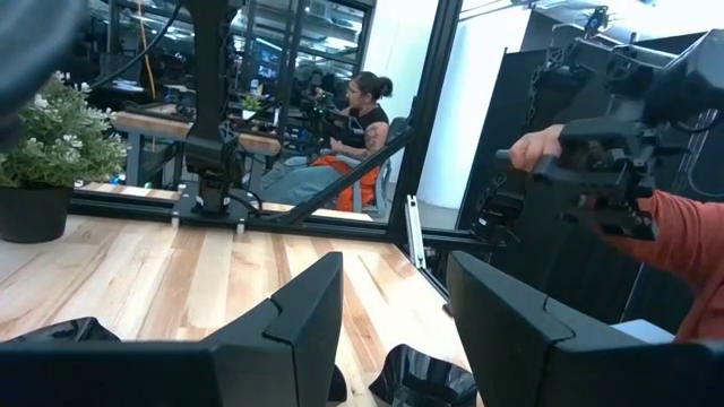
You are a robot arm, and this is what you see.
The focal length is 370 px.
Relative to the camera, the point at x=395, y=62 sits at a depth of 13 ft.
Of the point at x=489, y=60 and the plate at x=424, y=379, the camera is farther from the point at x=489, y=60.
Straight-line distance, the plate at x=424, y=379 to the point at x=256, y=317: 1 ft.
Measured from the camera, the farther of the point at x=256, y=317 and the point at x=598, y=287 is the point at x=598, y=287.
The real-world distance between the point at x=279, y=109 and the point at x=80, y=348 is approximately 8 ft.
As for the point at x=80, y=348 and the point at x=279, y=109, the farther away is the point at x=279, y=109.
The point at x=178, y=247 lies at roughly 2 ft from the camera.
